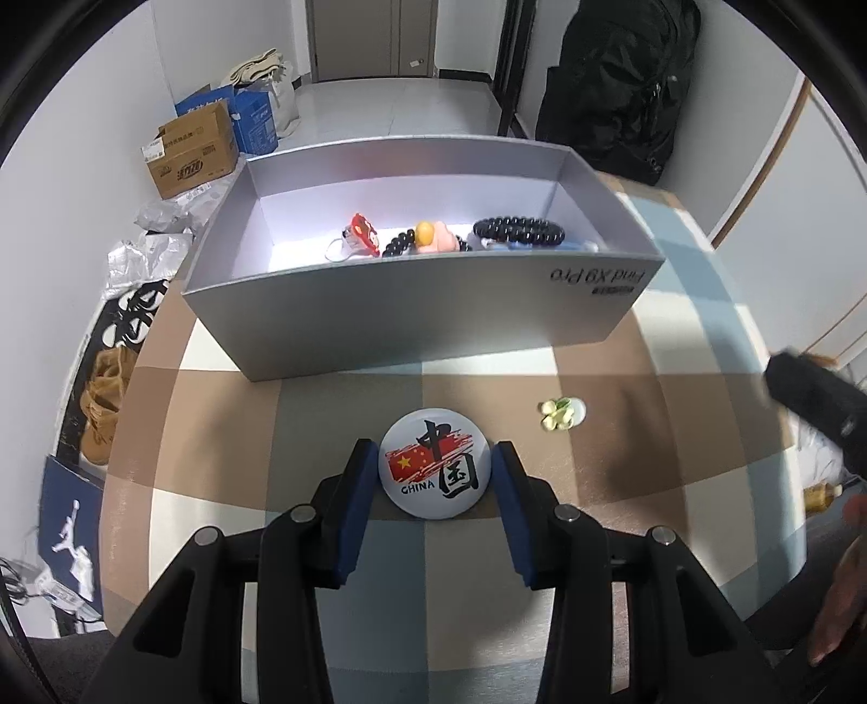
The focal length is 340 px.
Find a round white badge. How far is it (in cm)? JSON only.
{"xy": [434, 455], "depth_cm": 11.6}
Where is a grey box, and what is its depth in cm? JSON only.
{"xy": [317, 316], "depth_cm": 10.8}
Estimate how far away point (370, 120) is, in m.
1.162
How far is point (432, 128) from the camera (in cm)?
113.1
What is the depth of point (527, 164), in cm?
15.9
